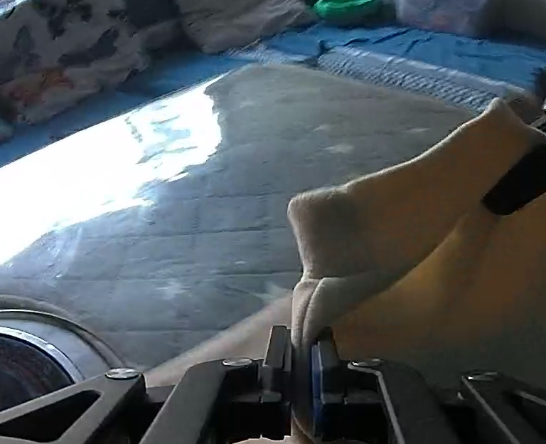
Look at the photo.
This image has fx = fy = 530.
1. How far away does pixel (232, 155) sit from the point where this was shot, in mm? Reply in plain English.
Around 481 millimeters.
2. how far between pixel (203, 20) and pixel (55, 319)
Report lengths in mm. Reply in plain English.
Close to 1899 millimeters.
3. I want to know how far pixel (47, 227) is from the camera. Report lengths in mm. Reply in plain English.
Maybe 401 millimeters.
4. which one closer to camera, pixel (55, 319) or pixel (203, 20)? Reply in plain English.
Should be pixel (55, 319).
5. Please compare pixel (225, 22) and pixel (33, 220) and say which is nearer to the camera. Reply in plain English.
Pixel (33, 220) is in front.
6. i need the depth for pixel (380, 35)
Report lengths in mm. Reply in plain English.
Maybe 1875 millimeters.
